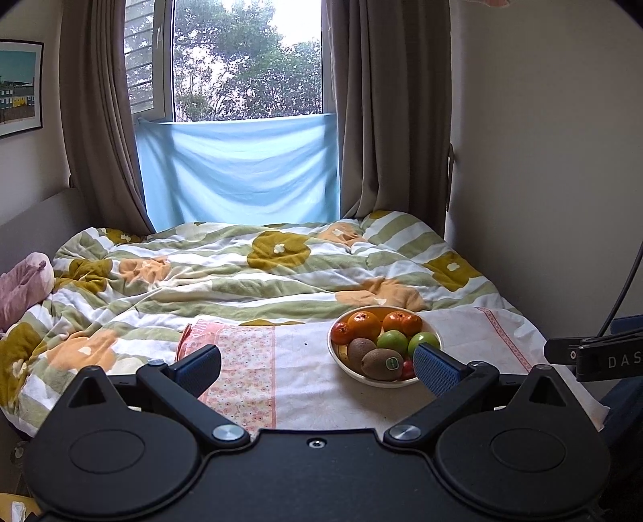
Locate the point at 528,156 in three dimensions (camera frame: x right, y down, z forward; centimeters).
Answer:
(82.6, -47.8, 88.4)

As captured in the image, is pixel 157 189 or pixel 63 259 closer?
pixel 63 259

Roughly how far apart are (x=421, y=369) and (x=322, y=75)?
1714 millimetres

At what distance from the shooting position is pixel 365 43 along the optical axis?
42.12 inches

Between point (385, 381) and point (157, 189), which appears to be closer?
point (385, 381)

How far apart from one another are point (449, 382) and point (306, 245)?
1.092m

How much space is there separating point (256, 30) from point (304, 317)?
156.6cm

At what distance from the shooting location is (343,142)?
137.9 centimetres

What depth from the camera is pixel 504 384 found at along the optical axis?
0.270 ft

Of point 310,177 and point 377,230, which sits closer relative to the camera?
point 377,230

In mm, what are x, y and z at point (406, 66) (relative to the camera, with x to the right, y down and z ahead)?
(436, -1038, 1149)

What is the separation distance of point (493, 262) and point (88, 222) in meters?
2.140

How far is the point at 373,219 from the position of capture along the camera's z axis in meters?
1.448

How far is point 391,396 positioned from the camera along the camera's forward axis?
0.427m

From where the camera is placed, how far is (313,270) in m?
1.080

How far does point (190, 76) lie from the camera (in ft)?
4.233

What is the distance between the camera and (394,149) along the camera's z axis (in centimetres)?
133.6

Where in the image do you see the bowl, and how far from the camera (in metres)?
[353, 371], 0.461 metres
